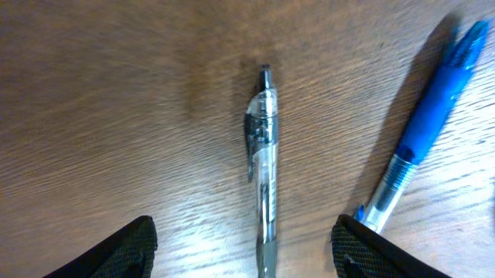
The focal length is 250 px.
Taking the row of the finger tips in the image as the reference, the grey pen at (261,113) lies above it.
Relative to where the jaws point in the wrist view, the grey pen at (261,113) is 37 mm up.
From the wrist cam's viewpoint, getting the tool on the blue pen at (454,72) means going up.
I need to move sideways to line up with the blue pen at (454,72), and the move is 78 mm to the right.
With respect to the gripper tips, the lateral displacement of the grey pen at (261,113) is 7 mm to the right.
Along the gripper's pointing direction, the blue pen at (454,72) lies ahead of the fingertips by 24 mm.
